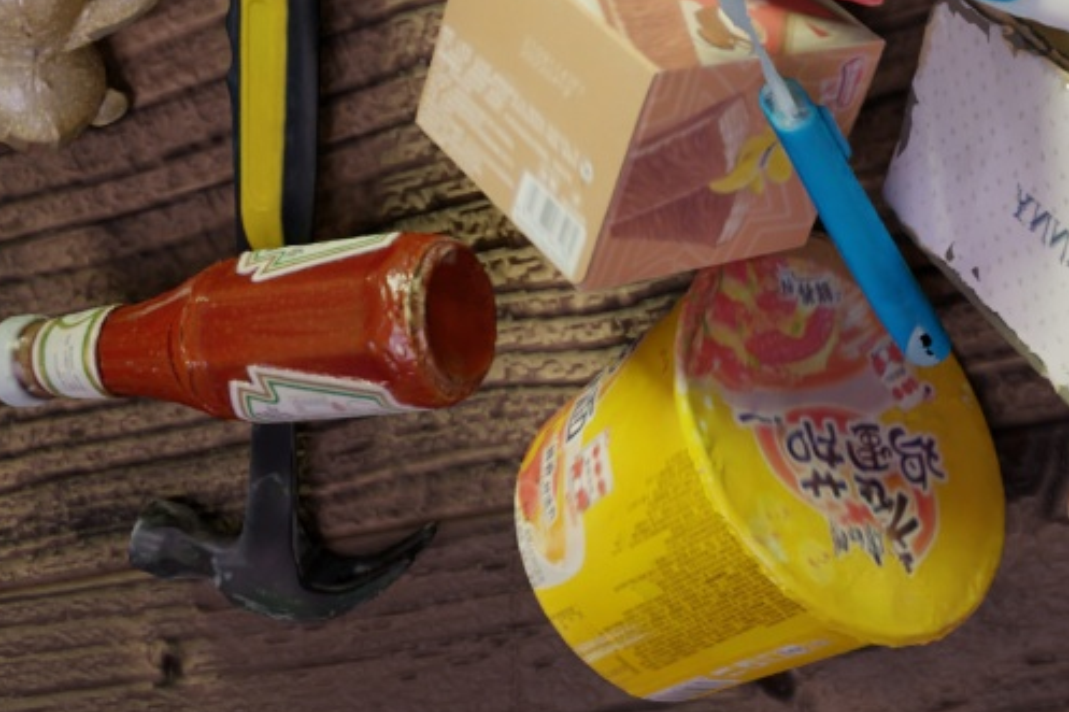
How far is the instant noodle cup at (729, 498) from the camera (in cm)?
64.7
